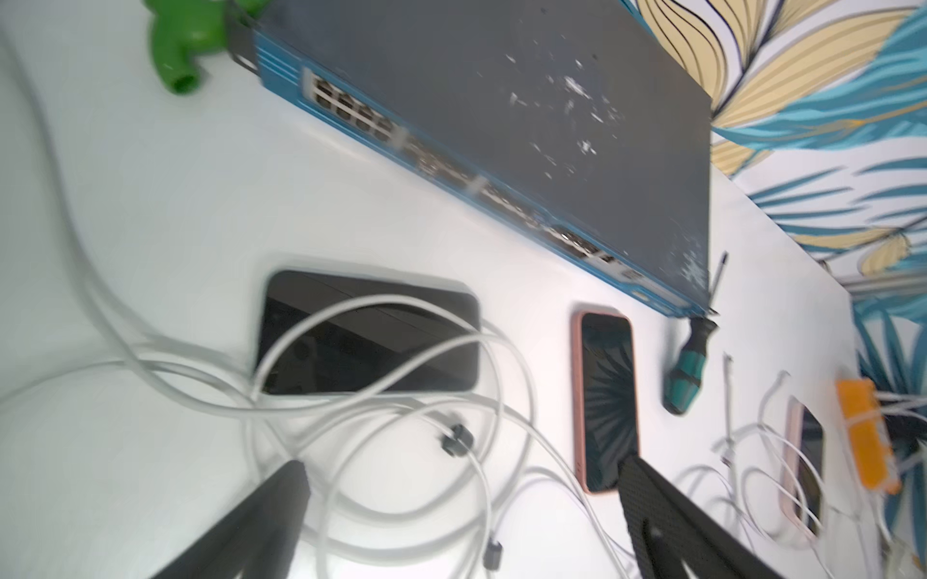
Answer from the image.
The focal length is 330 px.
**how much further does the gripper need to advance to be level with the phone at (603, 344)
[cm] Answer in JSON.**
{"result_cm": 19.2}

